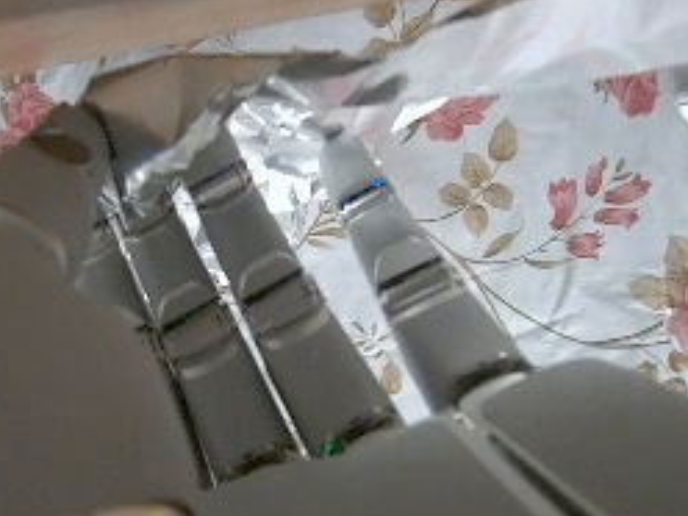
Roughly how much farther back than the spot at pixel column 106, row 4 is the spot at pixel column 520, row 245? 127 millimetres.
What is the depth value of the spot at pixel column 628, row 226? 466 millimetres.
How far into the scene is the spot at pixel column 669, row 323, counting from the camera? 473 millimetres.
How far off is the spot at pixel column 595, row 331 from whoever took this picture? 480 millimetres.
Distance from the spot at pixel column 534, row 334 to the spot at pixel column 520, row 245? 60 millimetres.
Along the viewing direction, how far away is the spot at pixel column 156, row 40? 462 millimetres.
